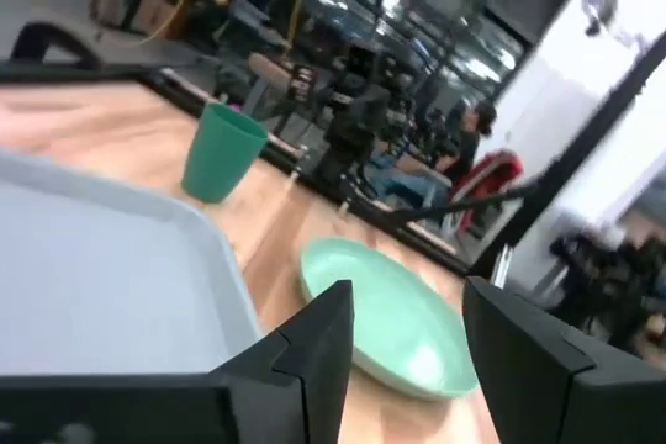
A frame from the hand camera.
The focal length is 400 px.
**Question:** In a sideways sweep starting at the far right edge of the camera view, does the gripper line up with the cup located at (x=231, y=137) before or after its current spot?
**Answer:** after

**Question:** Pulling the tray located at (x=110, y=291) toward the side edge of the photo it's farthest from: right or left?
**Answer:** right

